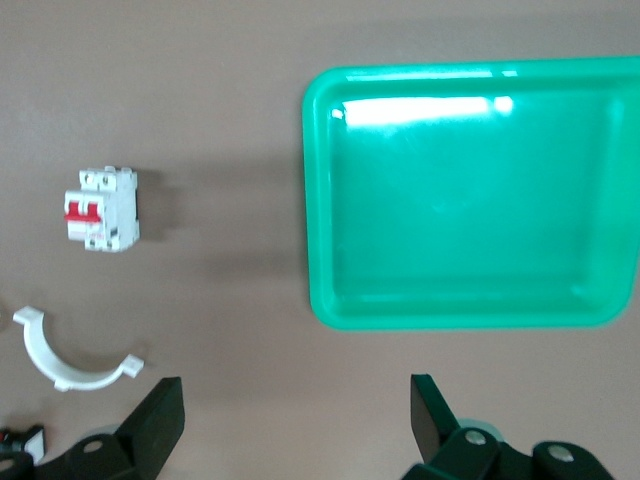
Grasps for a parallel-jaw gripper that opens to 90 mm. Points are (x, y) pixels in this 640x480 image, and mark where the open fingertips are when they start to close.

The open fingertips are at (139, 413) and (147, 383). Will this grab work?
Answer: No

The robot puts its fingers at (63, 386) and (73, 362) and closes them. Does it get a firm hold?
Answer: Yes

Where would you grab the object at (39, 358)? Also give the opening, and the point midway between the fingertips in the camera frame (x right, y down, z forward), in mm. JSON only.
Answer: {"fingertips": [[71, 391], [77, 361]], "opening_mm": 47, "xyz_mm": [-307, 168, 475]}

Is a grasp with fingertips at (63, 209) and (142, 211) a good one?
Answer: Yes

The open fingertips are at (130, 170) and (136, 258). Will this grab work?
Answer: No

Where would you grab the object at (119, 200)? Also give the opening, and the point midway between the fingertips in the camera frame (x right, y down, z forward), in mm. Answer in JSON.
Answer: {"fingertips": [[99, 252], [101, 165]], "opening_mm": 90, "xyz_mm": [-222, -31, 384]}

